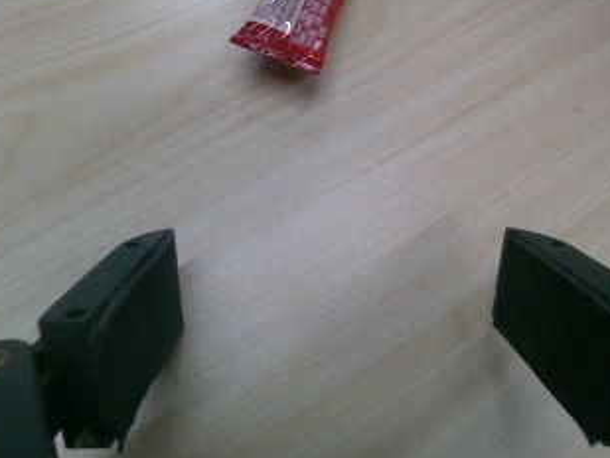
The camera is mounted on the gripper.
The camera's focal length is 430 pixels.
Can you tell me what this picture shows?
A shiny red packet with pale printing lies partly in view on a light wood-grain surface, with two dark gripper fingers in the foreground.
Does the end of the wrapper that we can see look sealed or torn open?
The visible end looks sealed.
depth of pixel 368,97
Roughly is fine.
134 mm
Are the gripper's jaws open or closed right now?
Open, with a wide gap
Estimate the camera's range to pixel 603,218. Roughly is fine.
128 mm
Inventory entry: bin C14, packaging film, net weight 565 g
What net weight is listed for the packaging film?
565 g
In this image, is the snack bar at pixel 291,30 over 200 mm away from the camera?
no
